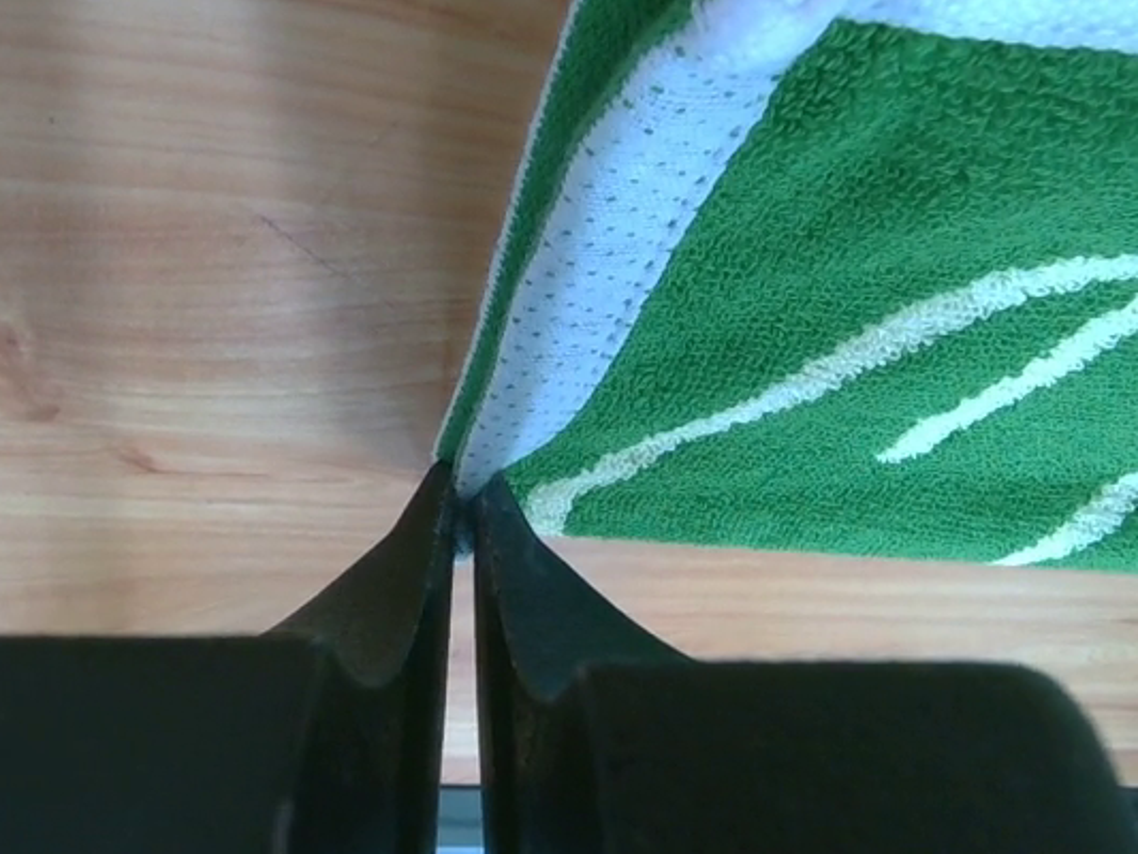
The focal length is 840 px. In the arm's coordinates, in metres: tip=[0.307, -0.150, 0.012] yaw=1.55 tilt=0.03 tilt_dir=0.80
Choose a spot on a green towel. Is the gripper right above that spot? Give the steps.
Green towel: pixel (812, 299)
Where the gripper would land: (462, 480)
Error right in the picture ≈ 0.047 m
Error up in the picture ≈ 0.048 m
Picture right, in the arm's axes = (cos(yaw), sin(yaw)) = (cos(1.55), sin(1.55)) = (0.021, 1.000)
Picture up, in the arm's axes = (-sin(yaw), cos(yaw)) = (-1.000, 0.021)
Move = error right · picture right + error up · picture up = 0.047 · (0.021, 1.000) + 0.048 · (-1.000, 0.021) = (-0.047, 0.048) m
Target = tip + move = (0.307, -0.150) + (-0.047, 0.048) = (0.260, -0.102) m
Distance to move = √((-0.047)² + 0.048²) = 0.067 m
Lined up (within 0.02 m)? 0.067 ≥ 0.02, so no
